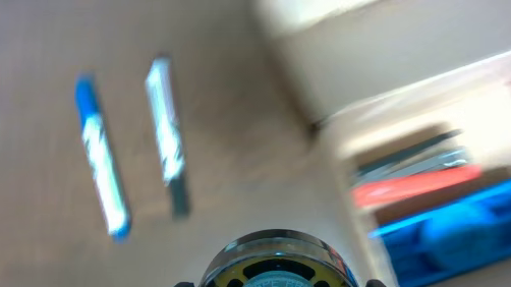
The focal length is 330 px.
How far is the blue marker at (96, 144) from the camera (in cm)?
30.2
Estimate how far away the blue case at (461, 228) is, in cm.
25.3
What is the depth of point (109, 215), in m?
0.278
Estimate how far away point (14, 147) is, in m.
0.298
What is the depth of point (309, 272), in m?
0.079
